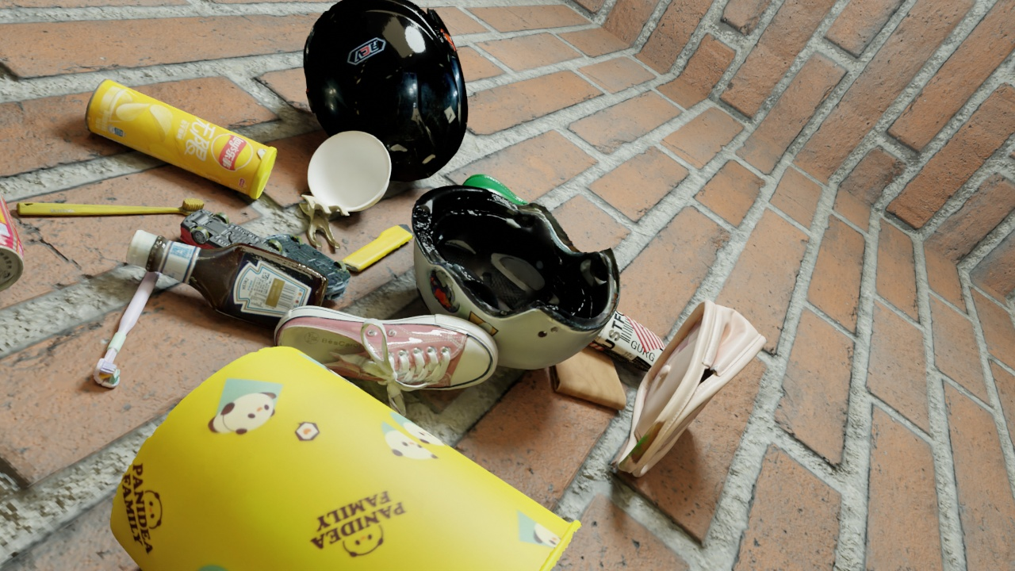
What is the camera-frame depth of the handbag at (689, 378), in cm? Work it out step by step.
Edge pixels: (746, 319), (613, 464)
Actual size across the view ≈ 23.9 cm
Size in pixels = √((746 - 613)² + (464 - 319)²) = 197 px
Focal length ≈ 730 px
Distance from the camera = focal length · actual size / size in pixels = 730 · 23.9 / 197 = 88.6 cm
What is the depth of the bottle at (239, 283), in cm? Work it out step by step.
Edge pixels: (128, 246), (321, 305)
Actual size across the view ≈ 21.2 cm
Size in pixels = √((321 - 128)² + (305 - 246)²) = 202 px
Distance from the camera = focal length · actual size / size in pixels = 730 · 21.2 / 202 = 76.6 cm
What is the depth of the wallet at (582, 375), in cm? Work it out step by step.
Edge pixels: (549, 369), (625, 391)
Actual size across the view ≈ 10.7 cm
Size in pixels = √((625 - 549)² + (391 - 369)²) = 79 px
Distance from the camera = focal length · actual size / size in pixels = 730 · 10.7 / 79 = 98.9 cm
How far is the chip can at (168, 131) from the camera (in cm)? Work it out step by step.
Edge pixels: (88, 101), (269, 177)
Actual size across the view ≈ 24.6 cm
Size in pixels = √((269 - 88)² + (177 - 101)²) = 196 px
Distance from the camera = focal length · actual size / size in pixels = 730 · 24.6 / 196 = 91.6 cm
